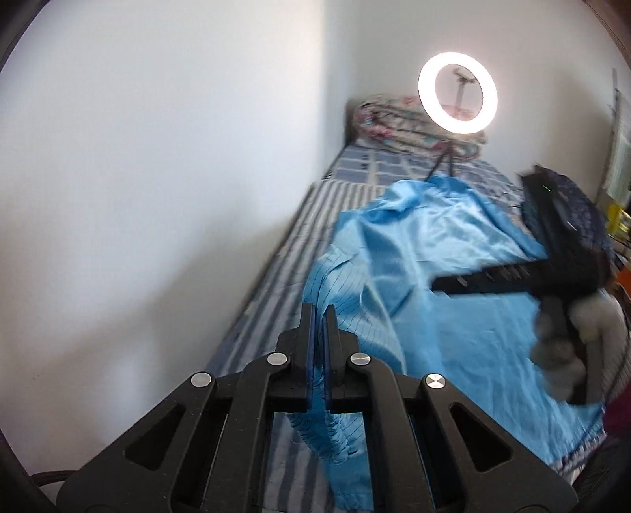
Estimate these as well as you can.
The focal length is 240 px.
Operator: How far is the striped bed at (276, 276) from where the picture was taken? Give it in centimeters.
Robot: 37.5
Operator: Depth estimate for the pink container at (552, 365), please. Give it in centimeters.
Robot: Not in this picture.
